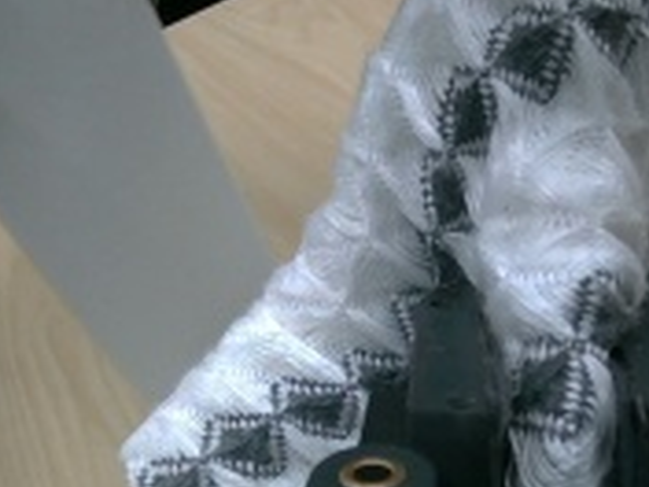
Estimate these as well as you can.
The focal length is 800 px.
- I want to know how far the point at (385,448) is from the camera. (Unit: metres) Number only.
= 0.072
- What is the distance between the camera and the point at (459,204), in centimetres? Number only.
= 9.0
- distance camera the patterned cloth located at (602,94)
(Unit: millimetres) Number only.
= 81
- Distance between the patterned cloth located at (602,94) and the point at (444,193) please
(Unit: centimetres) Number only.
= 2.0
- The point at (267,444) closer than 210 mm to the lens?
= Yes
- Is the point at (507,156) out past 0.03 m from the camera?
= Yes
